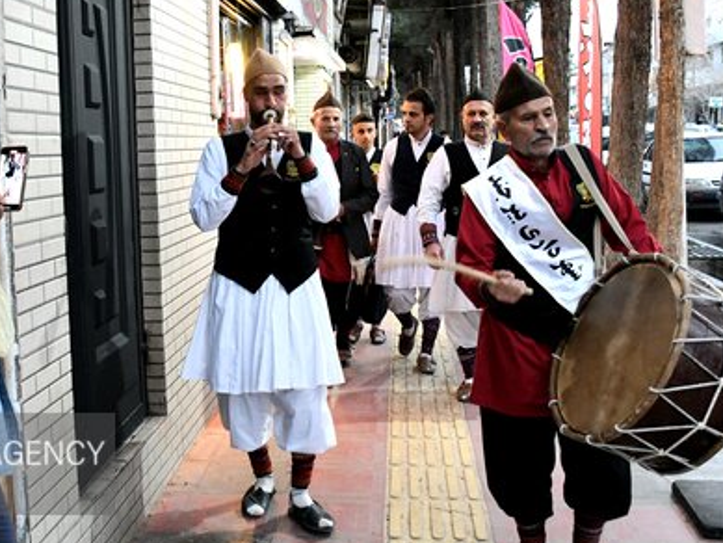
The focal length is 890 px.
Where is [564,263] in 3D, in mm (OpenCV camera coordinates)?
(751, -33, 3406)

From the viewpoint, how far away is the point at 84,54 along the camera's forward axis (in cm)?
365

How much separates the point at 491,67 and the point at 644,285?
17.1 meters

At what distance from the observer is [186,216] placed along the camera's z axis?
5.10 metres

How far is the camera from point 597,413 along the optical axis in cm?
307

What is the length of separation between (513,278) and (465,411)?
2916 mm

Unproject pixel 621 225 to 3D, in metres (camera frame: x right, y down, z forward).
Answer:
(0.99, -0.18, 3.49)

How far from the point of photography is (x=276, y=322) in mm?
3842

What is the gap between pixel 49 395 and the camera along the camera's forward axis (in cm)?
306

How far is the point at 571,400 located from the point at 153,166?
236 cm

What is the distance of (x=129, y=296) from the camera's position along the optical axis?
4233mm

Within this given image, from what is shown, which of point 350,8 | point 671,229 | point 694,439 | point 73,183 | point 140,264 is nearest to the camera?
point 694,439

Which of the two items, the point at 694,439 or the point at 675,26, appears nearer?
the point at 694,439

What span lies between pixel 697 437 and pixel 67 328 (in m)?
2.21

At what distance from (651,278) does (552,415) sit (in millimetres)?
594

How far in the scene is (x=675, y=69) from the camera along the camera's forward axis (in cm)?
1095

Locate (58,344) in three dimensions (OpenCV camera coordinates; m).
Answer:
(-1.10, 0.27, 3.17)

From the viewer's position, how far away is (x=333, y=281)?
6657 mm

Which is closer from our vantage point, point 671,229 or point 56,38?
point 56,38

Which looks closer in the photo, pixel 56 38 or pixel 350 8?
pixel 56 38

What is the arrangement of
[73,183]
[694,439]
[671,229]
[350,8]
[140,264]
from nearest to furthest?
[694,439] < [73,183] < [140,264] < [671,229] < [350,8]

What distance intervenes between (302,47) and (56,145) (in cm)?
774

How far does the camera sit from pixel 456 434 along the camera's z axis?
5515 millimetres
